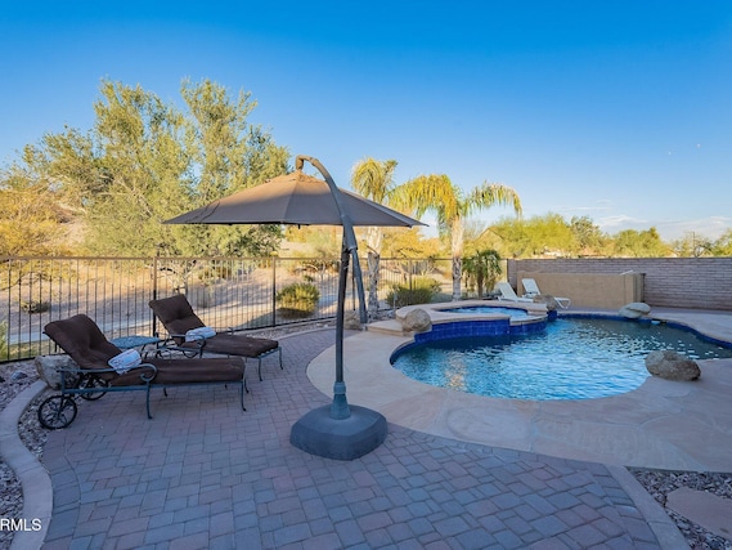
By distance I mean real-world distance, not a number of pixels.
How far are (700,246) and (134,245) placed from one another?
4199 cm

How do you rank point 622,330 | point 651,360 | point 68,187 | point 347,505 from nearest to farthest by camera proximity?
point 347,505
point 651,360
point 622,330
point 68,187

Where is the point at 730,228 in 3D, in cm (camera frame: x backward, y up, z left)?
(-2871, 355, -2792)

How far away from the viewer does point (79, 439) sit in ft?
9.56

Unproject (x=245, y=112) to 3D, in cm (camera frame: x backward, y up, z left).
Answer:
(-1332, 589, 441)

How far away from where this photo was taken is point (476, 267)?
1359cm

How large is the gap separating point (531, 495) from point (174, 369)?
3145 millimetres

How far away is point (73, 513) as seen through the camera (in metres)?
2.02

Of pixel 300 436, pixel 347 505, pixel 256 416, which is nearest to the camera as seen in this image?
pixel 347 505

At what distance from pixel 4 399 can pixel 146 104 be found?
12.6 meters

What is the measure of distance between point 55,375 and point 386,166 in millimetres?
8491

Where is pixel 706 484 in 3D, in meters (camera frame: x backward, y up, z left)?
(-2.37, -1.33, -2.16)

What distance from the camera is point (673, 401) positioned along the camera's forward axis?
3.74 meters

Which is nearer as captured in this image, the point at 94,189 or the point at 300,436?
the point at 300,436

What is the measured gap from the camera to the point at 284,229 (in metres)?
15.8

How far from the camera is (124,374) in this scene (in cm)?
344

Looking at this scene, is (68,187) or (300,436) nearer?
(300,436)

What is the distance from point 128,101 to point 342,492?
14.9 meters

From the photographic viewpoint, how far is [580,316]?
10.4 metres

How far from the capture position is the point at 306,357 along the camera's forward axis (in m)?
5.58

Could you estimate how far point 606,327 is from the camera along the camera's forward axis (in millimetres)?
9128

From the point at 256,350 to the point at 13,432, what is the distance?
2194 mm
